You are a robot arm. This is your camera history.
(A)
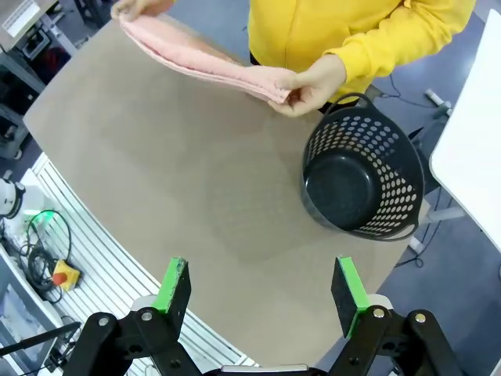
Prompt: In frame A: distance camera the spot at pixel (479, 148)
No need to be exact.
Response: 70 centimeters

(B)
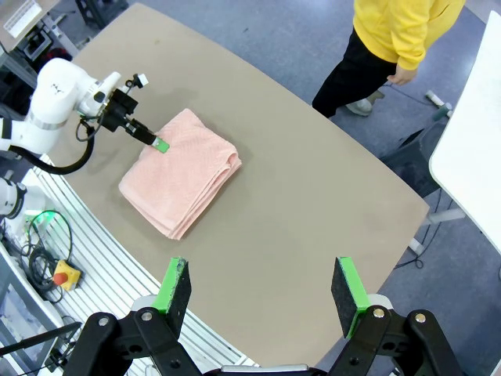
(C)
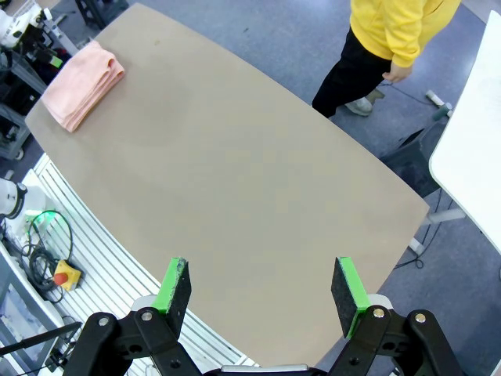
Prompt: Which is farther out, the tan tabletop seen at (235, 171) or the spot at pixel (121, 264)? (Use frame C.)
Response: the spot at pixel (121, 264)

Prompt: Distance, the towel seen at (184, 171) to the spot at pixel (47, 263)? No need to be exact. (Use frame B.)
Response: 64 centimeters

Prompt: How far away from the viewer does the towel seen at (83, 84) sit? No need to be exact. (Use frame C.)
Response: 70 centimeters

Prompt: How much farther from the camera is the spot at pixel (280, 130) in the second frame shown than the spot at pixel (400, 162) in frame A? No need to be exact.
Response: 17 centimeters

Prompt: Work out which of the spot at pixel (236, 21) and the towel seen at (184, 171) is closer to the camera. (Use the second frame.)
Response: the towel seen at (184, 171)

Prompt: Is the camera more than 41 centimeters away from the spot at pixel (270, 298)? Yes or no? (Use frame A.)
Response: yes

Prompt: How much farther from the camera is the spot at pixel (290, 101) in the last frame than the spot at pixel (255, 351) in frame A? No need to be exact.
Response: 11 centimeters

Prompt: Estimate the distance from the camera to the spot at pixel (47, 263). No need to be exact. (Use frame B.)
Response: 78 centimeters

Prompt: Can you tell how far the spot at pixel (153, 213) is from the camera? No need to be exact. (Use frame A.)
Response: 68 centimeters

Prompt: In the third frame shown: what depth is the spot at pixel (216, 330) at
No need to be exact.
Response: 63 centimeters

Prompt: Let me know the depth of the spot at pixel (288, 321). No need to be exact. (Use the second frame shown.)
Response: 63 centimeters

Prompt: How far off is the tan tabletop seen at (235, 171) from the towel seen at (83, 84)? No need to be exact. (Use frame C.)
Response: 53 centimeters

